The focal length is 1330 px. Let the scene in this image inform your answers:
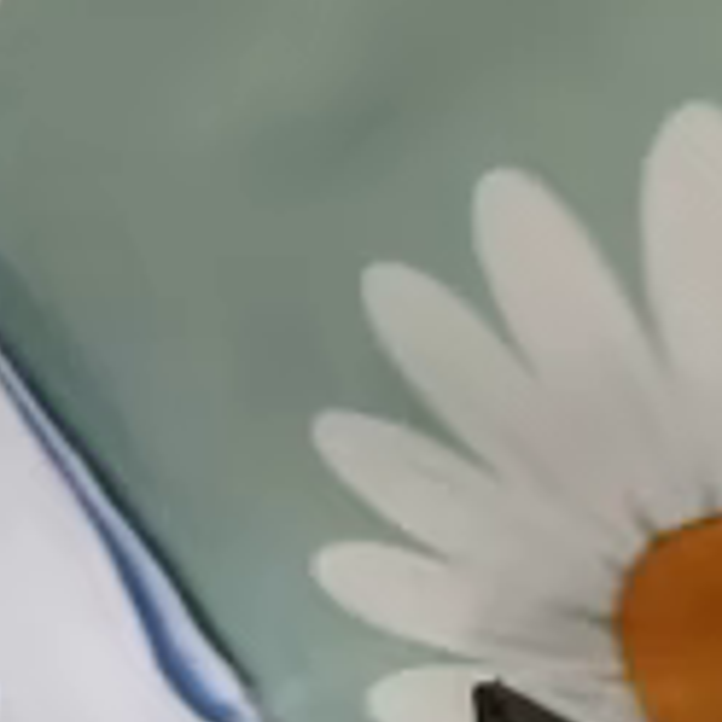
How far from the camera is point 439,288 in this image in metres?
0.149

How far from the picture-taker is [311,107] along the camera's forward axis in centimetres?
15.0

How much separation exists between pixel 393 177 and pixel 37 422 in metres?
0.077

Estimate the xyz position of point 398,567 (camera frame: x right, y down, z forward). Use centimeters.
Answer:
(0.5, 2.6, 16.7)

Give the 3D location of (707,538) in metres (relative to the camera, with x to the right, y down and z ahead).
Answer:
(0.036, 0.018, 0.141)

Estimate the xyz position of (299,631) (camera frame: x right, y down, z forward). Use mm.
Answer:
(-8, 37, 182)

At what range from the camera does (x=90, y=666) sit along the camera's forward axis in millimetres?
212

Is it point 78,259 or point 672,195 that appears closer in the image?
point 672,195

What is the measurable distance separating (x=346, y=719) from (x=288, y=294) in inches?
2.42

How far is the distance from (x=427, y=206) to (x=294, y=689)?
76mm

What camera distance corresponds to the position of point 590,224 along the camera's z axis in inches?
5.39

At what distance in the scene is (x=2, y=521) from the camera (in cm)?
21.1

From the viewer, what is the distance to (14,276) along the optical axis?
0.188 meters

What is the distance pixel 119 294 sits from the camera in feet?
0.583

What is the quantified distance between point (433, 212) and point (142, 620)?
86 millimetres

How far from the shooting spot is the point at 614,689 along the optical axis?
6.10 inches

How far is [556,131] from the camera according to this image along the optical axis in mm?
135

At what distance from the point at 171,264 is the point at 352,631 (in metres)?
0.054

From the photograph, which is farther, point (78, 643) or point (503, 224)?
point (78, 643)

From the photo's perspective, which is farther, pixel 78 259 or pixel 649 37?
pixel 78 259

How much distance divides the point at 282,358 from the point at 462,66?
0.045 metres
